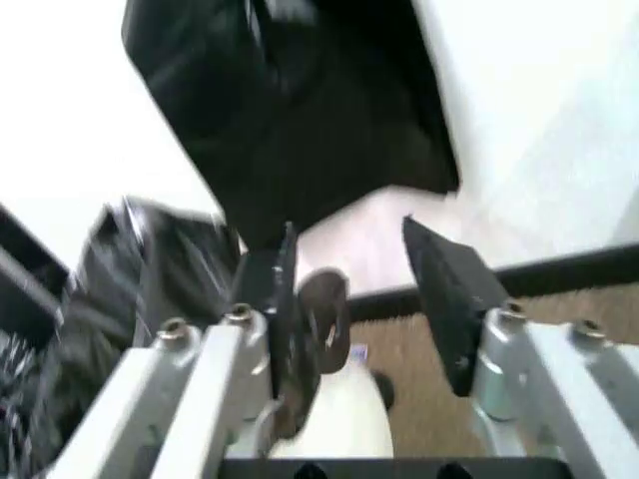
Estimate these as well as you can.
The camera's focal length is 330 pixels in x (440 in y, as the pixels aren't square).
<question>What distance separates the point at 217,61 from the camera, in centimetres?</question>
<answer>35.1 cm</answer>
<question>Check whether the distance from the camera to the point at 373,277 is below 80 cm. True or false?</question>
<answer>true</answer>
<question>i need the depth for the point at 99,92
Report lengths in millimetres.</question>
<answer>499 mm</answer>
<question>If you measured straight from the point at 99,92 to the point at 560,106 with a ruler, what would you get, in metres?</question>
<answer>0.621 m</answer>
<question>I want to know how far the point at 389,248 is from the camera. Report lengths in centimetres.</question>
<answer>52.1 cm</answer>
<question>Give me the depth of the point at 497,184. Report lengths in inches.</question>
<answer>16.2 in</answer>
